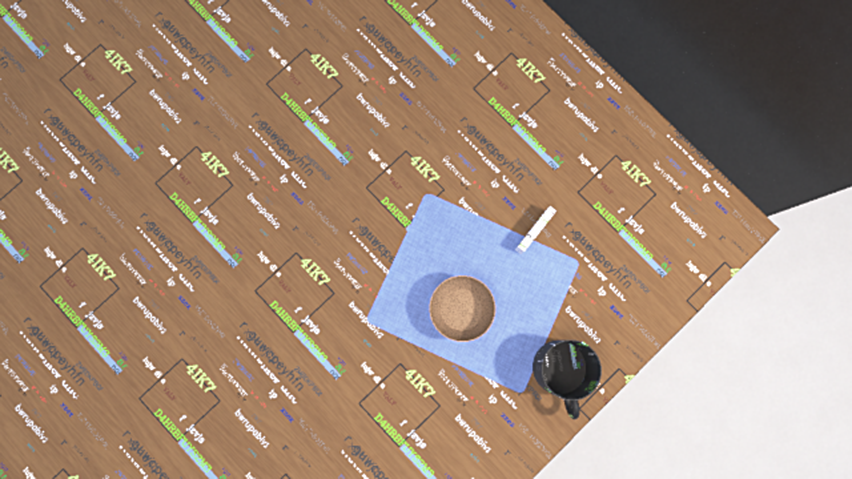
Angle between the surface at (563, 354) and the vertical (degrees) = 90
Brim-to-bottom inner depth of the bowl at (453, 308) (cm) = 4.1
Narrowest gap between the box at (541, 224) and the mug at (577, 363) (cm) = 13.4
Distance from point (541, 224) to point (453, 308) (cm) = 17.7
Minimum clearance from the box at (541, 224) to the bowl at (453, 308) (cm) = 7.4
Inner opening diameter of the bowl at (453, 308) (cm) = 9.0
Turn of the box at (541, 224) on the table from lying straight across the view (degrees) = 51
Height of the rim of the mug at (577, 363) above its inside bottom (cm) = 8.7
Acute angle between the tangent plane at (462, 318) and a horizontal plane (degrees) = 0
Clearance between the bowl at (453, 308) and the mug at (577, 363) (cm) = 7.9
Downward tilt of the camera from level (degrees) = 82
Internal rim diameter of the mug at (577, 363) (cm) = 7.7
